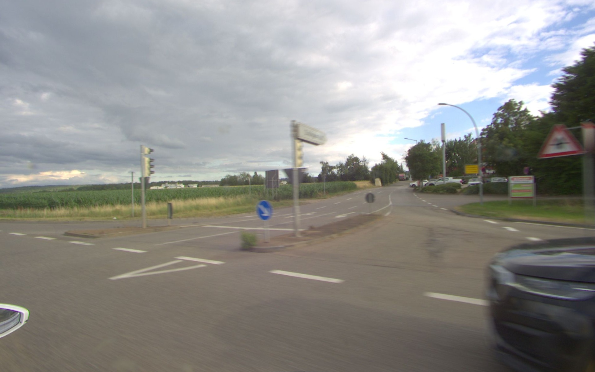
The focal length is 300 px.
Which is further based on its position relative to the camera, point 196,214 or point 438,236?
point 196,214

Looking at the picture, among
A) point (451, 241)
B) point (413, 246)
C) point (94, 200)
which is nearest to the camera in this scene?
point (413, 246)

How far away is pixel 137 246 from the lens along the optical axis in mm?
9783

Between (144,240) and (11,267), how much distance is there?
4.28 m

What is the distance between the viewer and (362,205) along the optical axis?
29890mm

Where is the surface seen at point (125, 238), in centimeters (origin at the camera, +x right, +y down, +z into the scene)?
(-662, 172, 1170)

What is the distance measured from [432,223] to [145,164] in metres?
14.0

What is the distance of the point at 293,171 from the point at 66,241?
8.53 m

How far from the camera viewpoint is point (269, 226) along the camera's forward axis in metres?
15.2

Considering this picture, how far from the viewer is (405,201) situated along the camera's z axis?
32548mm

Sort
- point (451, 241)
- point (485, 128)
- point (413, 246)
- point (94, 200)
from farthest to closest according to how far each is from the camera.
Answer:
point (485, 128) > point (94, 200) > point (451, 241) > point (413, 246)

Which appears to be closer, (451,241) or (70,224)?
(451,241)

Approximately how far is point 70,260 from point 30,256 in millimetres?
1512

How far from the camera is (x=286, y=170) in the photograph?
33.8ft

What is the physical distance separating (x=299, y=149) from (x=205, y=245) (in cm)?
435

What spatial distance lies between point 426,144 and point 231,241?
4683 centimetres

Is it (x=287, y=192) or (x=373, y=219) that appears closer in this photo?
(x=373, y=219)

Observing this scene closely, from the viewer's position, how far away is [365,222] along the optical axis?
14.5 meters

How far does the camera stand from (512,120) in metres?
37.4

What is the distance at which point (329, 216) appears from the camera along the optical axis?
65.2 feet

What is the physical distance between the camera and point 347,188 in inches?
2356

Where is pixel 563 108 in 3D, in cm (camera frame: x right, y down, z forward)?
(1748, -529, 1999)

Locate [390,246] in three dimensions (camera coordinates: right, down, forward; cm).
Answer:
(275, 157, 904)
